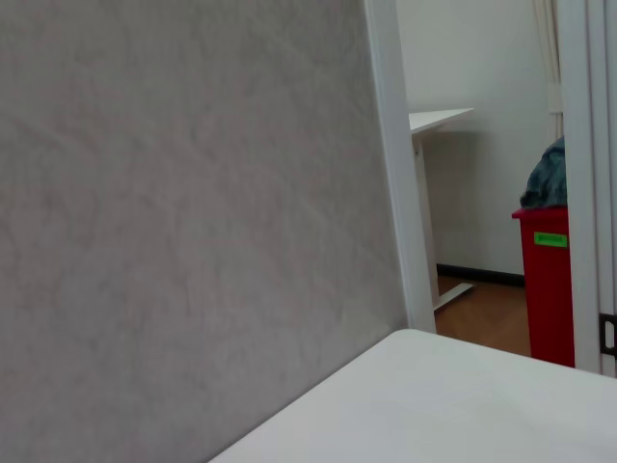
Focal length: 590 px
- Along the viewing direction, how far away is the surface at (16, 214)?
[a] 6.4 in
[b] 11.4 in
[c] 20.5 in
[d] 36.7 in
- [c] 20.5 in
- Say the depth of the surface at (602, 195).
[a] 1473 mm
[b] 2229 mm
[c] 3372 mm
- [a] 1473 mm
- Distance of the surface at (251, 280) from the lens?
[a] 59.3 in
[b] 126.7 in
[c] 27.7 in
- [c] 27.7 in
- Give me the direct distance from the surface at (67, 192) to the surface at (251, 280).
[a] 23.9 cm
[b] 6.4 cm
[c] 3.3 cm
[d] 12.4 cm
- [a] 23.9 cm
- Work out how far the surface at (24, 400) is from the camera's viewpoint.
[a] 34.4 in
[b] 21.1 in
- [b] 21.1 in
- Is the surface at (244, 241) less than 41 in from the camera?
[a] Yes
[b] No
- [a] Yes
